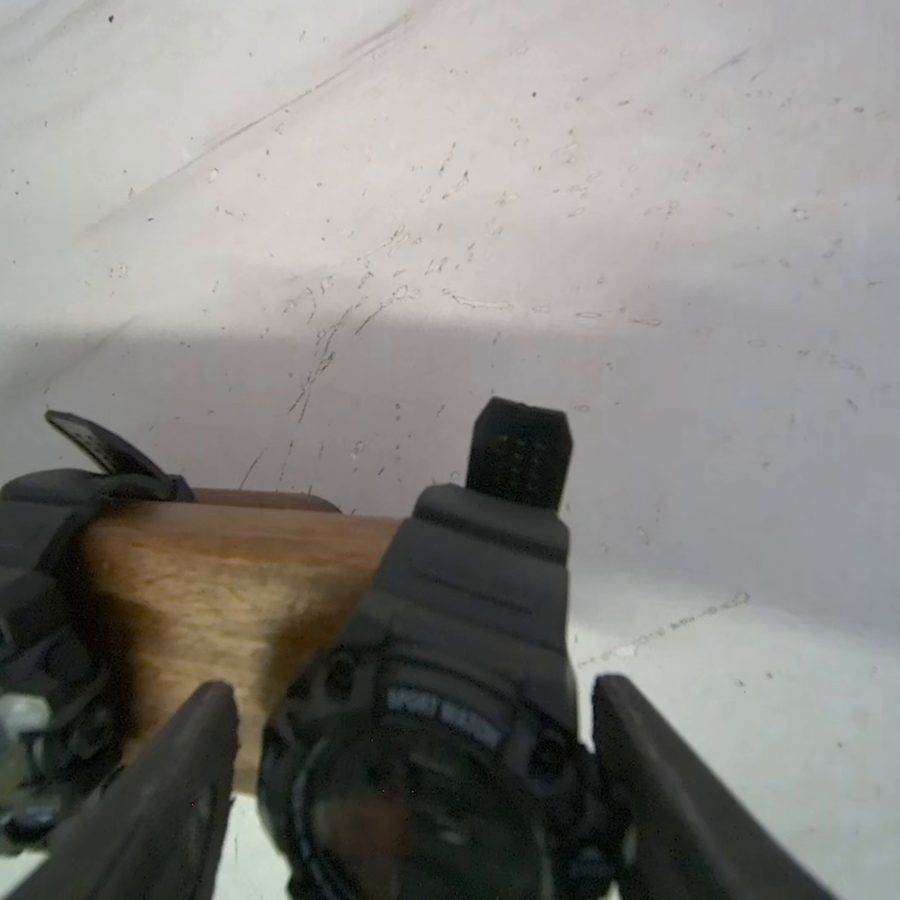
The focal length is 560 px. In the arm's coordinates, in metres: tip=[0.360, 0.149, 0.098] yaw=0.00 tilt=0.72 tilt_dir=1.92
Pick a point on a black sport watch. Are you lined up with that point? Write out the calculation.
Black sport watch: pixel (430, 766)
Going straight down, the gripper lands at: (410, 709)
Offset right in the picture ≈ 0.010 m
Offset up in the picture ≈ 0.001 m
Picture right, in the arm's axes = (cos(yaw), sin(yaw)) = (cos(0.00), sin(0.00)) = (1.000, 0.000)
Picture up, in the arm's axes = (-sin(yaw), cos(yaw)) = (0.000, 1.000)
Move = offset right × picture right + offset up × picture up = 0.010 × (1.000, 0.000) + 0.001 × (0.000, 1.000) = (0.010, 0.001) m
Goal = tip + move = (0.360, 0.149) + (0.010, 0.001) = (0.370, 0.150) m
Length of the move = √(0.010² + 0.001²) = 0.010 m
Lined up (within 0.02 m)? 0.010 < 0.02, so yes
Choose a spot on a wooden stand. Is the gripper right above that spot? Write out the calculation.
Wooden stand: pixel (231, 579)
Going straight down, the gripper lands at: (410, 709)
Offset right in the picture ≈ -0.031 m
Offset up in the picture ≈ 0.019 m
Picture right, in the arm's axes = (cos(yaw), sin(yaw)) = (cos(0.00), sin(0.00)) = (1.000, 0.000)
Picture up, in the arm's axes = (-sin(yaw), cos(yaw)) = (0.000, 1.000)
Move = offset right × picture right + offset up × picture up = -0.031 × (1.000, 0.000) + 0.019 × (0.000, 1.000) = (-0.031, 0.019) m
Goal = tip + move = (0.360, 0.149) + (-0.031, 0.019) = (0.329, 0.168) m
Length of the move = √((-0.031)² + 0.019²) = 0.036 m
Lined up (within 0.02 m)? 0.036 ≥ 0.02, so no
